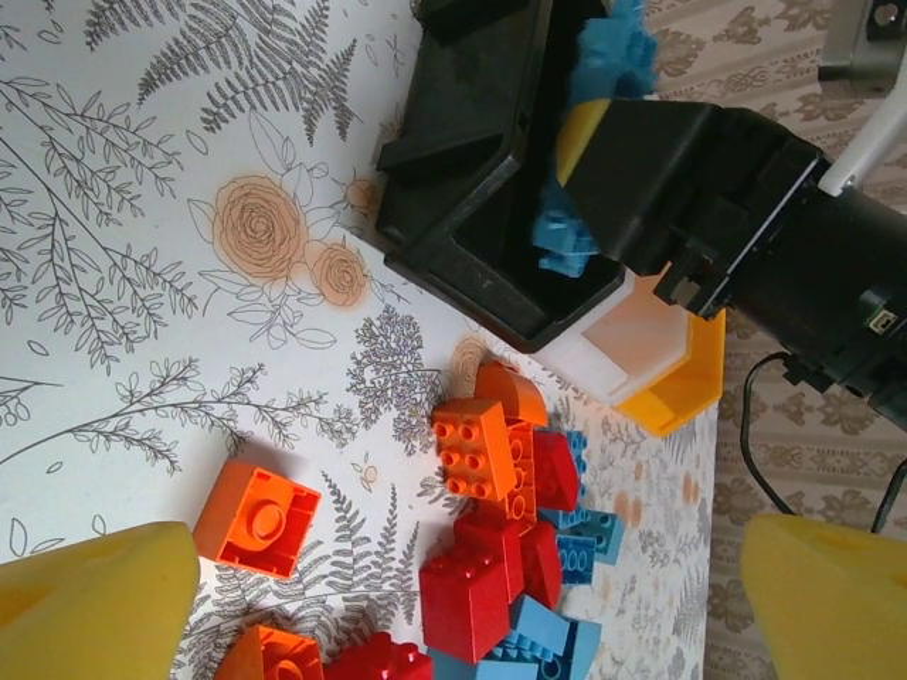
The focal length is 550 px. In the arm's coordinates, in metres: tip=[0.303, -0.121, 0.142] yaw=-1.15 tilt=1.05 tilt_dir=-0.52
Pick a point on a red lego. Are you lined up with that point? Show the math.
Red lego: at (464, 581)
Going straight down, the gripper lands at: (130, 477)
Gap right in the image ≈ 0.141 m
Gap up in the image ≈ -0.065 m
Image right, in the arm's axes = (cos(yaw), sin(yaw)) = (cos(-1.15), sin(-1.15)) = (0.408, -0.913)
Image up, in the arm's axes = (-sin(yaw), cos(yaw)) = (0.913, 0.408)
Move = gap right * image right + gap up * image up = 0.141 * (0.408, -0.913) + (-0.065) * (0.913, 0.408) = (-0.002, -0.155) m
Goal = tip + move = (0.303, -0.121) + (-0.002, -0.155) = (0.301, -0.276) m
Distance to move = sqrt((-0.002)^2 + (-0.155)^2) = 0.155 m
Lined up (within 0.02 m)? 0.155 >= 0.02, so no
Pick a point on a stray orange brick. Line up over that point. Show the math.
Stray orange brick: at (252, 523)
Going straight down, the gripper lands at: (130, 477)
Gap right in the image ≈ 0.033 m
Gap up in the image ≈ -0.018 m
Image right, in the arm's axes = (cos(yaw), sin(yaw)) = (cos(-1.15), sin(-1.15)) = (0.408, -0.913)
Image up, in the arm's axes = (-sin(yaw), cos(yaw)) = (0.913, 0.408)
Move = gap right * image right + gap up * image up = 0.033 * (0.408, -0.913) + (-0.018) * (0.913, 0.408) = (-0.003, -0.037) m
Goal = tip + move = (0.303, -0.121) + (-0.003, -0.037) = (0.300, -0.158) m
Distance to move = sqrt((-0.003)^2 + (-0.037)^2) = 0.037 m
Lined up before the move (within 0.02 m)? 0.037 >= 0.02, so no
